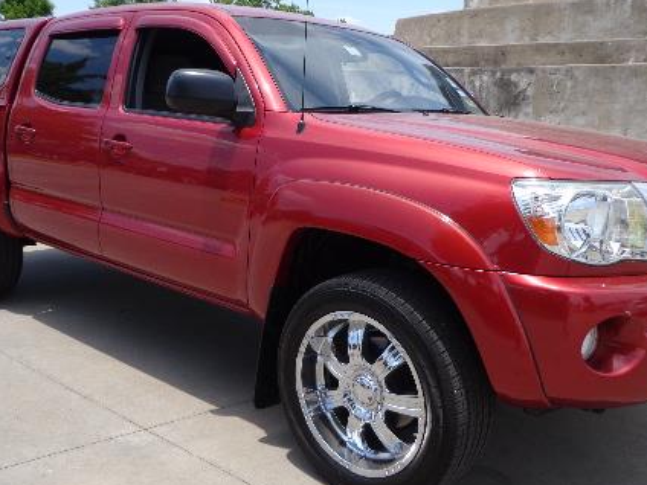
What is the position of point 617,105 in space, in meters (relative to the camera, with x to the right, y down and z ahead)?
(2.82, -1.31, 7.57)

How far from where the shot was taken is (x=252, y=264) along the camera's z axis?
3.23m

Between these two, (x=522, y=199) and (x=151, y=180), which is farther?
(x=151, y=180)

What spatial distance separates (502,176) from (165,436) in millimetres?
1838

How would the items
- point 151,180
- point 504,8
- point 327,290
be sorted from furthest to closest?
point 504,8 > point 151,180 > point 327,290

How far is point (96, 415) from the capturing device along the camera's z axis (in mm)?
3559

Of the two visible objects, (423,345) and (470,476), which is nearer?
(423,345)

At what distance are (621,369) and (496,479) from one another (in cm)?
93

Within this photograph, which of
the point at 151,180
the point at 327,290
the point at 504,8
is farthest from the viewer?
the point at 504,8

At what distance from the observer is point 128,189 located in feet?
12.6

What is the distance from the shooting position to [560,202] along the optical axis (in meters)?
2.46

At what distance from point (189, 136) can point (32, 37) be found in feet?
6.21

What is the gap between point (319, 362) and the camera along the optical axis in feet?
10.0

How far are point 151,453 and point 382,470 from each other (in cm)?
98

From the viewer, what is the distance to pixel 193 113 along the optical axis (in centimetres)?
344

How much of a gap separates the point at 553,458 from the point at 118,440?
1.84 metres

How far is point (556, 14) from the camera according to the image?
9632 millimetres

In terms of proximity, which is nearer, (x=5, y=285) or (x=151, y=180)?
(x=151, y=180)

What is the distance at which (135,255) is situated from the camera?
3.86 m

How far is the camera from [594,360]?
2.50 metres

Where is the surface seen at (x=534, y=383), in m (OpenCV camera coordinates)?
(0.66, 0.44, 2.48)

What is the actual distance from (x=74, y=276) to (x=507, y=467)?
3932 mm

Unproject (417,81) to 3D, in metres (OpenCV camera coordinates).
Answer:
(0.48, -0.83, 4.08)
